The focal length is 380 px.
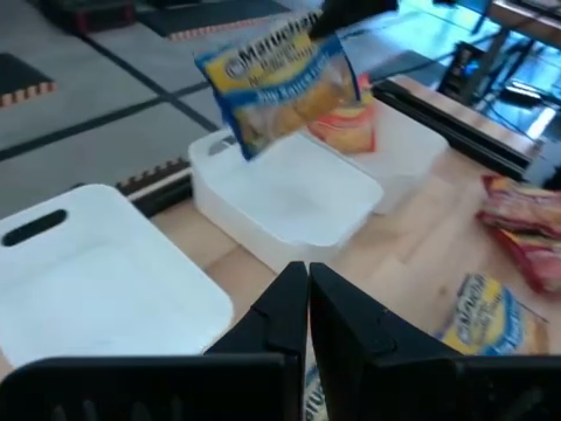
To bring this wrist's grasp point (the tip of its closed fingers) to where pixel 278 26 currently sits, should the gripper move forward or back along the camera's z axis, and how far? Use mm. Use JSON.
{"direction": "forward", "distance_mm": 235}

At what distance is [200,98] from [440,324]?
6.963 ft

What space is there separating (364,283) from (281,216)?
0.427 ft

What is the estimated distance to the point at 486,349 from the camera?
1.157 feet

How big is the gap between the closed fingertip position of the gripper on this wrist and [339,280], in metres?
0.019

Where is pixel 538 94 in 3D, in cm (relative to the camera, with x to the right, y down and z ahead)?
(176.9, -79.8, 262.1)

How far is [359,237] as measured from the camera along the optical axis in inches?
19.54

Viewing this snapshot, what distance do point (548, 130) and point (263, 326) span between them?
2990 mm

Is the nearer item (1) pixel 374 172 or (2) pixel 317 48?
(2) pixel 317 48

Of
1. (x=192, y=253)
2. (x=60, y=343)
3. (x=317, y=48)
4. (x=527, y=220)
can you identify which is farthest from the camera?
(x=527, y=220)

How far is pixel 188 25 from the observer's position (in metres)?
3.064

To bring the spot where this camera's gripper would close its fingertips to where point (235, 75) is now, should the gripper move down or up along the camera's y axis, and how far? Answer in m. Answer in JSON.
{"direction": "up", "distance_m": 0.145}

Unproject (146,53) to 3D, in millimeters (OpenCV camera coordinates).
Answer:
(-919, -1078, 2577)

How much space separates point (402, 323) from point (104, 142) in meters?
1.994

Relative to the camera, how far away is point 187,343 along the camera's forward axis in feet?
1.135

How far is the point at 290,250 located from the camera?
38.1 centimetres

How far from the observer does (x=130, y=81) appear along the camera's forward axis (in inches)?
89.78

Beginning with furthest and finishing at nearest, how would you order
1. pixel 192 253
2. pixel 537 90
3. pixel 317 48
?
pixel 537 90, pixel 192 253, pixel 317 48

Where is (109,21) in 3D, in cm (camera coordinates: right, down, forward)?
(-122.2, -134.6, 266.7)

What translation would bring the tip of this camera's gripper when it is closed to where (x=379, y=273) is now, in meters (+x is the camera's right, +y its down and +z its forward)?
(0.111, 0.055, 0.348)

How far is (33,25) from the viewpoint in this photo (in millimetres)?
2587

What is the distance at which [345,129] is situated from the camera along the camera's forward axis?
56.5 cm

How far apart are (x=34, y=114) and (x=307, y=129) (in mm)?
1896

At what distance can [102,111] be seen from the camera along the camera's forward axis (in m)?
1.996

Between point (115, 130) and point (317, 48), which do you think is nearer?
point (317, 48)

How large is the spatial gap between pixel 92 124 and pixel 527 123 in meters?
2.645
